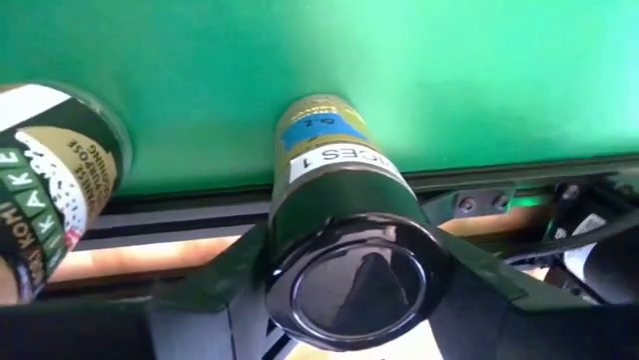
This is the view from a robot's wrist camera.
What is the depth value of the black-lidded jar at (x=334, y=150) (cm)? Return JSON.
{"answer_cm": 9.0}
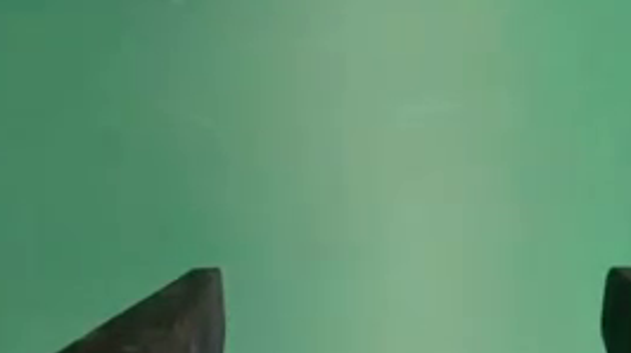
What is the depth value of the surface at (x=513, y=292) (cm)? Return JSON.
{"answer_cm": 27.2}
